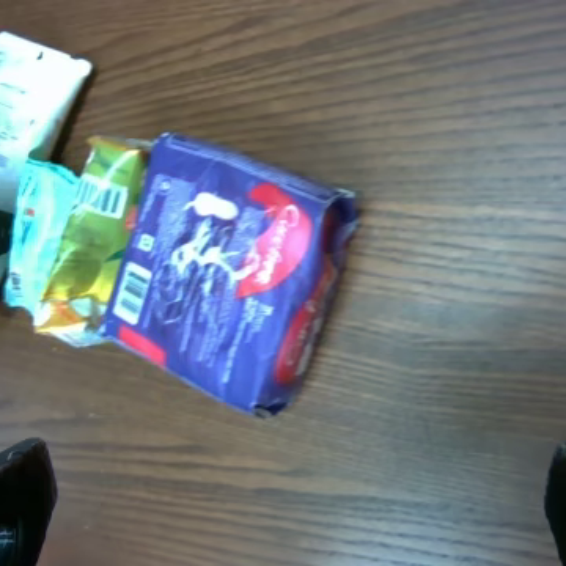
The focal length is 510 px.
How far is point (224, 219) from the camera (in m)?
0.27
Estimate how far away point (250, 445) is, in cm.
32.4
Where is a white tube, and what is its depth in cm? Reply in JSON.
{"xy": [38, 77], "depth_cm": 37.0}
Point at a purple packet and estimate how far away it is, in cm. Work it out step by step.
Location: (244, 228)
Opposite edges: (188, 382), (263, 164)
Span in the image = √((263 - 188)² + (382 - 164)²) = 231 px
Physical span ≈ 12.4 cm
Distance from the camera = focal length × physical span / span in the image = 510 × 12.4 / 231 = 27.4 cm
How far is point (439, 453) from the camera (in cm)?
28.0
